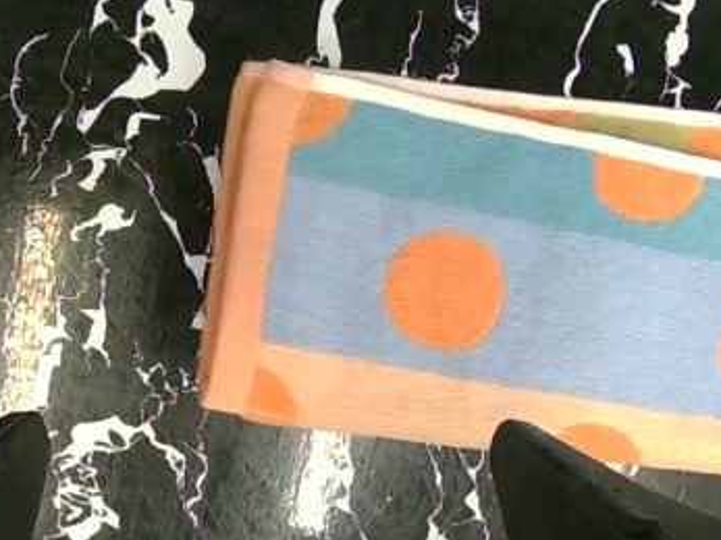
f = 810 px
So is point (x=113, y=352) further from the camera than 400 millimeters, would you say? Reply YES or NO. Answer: NO.
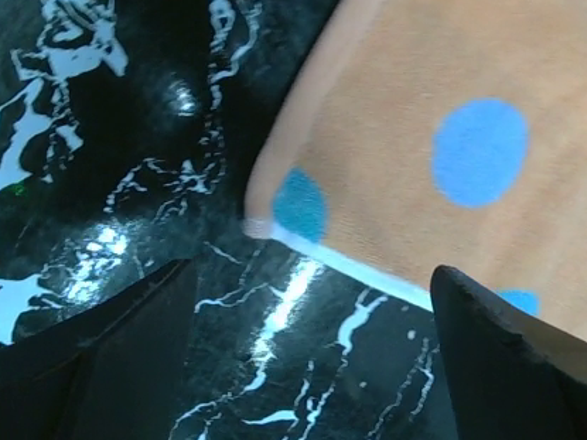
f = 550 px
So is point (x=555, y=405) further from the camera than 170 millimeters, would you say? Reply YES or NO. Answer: NO.
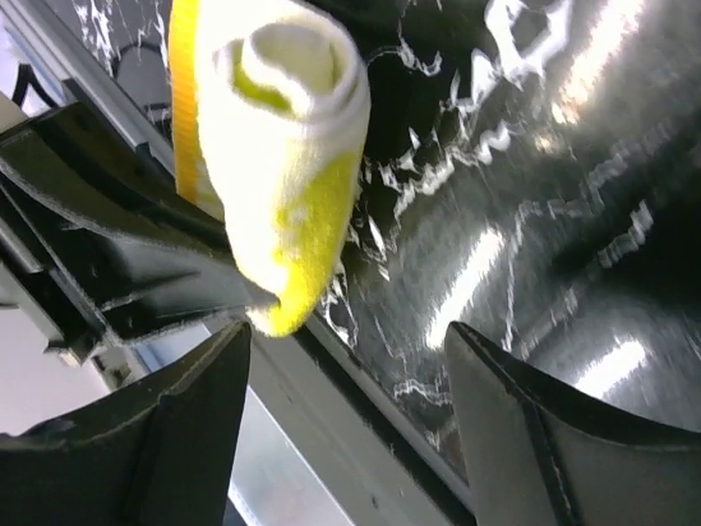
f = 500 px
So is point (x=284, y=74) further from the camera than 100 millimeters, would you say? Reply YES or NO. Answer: YES.
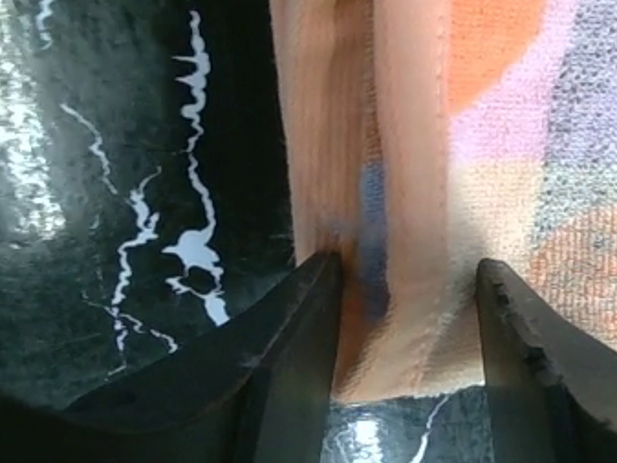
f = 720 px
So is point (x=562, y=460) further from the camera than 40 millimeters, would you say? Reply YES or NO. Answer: YES.
